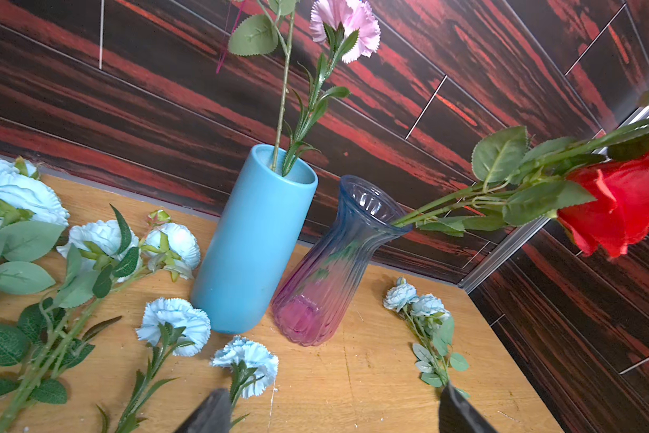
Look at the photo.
Input: If the red rose near column 632, row 186 and the blue vase near column 268, row 203 swapped places, which one would move leftward in the picture, the red rose near column 632, row 186 or the blue vase near column 268, row 203?
Output: the red rose
Input: Excluding the object nearer the right edge of the view, which one remains, the red rose near column 632, row 186 or the purple vase near column 309, row 306?
Output: the purple vase
Input: If the purple vase near column 309, row 306 and the red rose near column 632, row 186 were slid sideways until both sat on one line of sight from the camera, which would block the view of the other, the red rose near column 632, row 186 or the purple vase near column 309, row 306?
Output: the red rose
